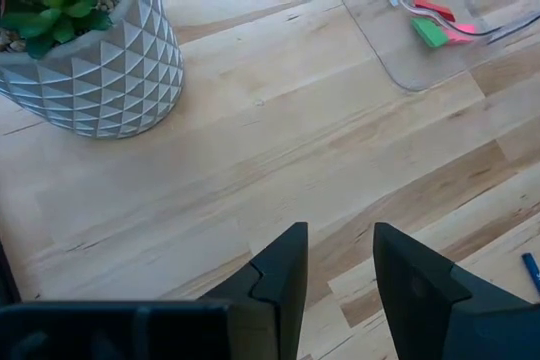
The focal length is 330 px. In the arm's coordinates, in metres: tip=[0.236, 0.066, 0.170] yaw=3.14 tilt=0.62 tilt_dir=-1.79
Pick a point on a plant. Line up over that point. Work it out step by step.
Plant: pixel (48, 21)
Spot straight below the gripper: (297, 257)
Error right in the picture: about -0.144 m
Error up in the picture: about 0.116 m
Picture right, in the arm's axes = (cos(yaw), sin(yaw)) = (cos(3.14), sin(3.14)) = (-1.000, 0.002)
Picture up, in the arm's axes = (-sin(yaw), cos(yaw)) = (-0.002, -1.000)
Move = error right * picture right + error up * picture up = -0.144 * (-1.000, 0.002) + 0.116 * (-0.002, -1.000) = (0.144, -0.116) m
New position = tip + move = (0.236, 0.066) + (0.144, -0.116) = (0.380, -0.050) m
Distance to move = sqrt(0.144^2 + (-0.116)^2) = 0.185 m
Lined up already (within 0.02 m)? 0.185 >= 0.02, so no
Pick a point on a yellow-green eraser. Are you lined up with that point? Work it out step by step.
Yellow-green eraser: pixel (430, 31)
Spot straight below the gripper: (297, 257)
Error right in the picture: about 0.142 m
Error up in the picture: about 0.240 m
Picture right, in the arm's axes = (cos(yaw), sin(yaw)) = (cos(3.14), sin(3.14)) = (-1.000, 0.002)
Picture up, in the arm's axes = (-sin(yaw), cos(yaw)) = (-0.002, -1.000)
Move = error right * picture right + error up * picture up = 0.142 * (-1.000, 0.002) + 0.240 * (-0.002, -1.000) = (-0.142, -0.240) m
New position = tip + move = (0.236, 0.066) + (-0.142, -0.240) = (0.094, -0.174) m
Distance to move = sqrt((-0.142)^2 + (-0.240)^2) = 0.279 m
Lined up (within 0.02 m)? 0.279 >= 0.02, so no
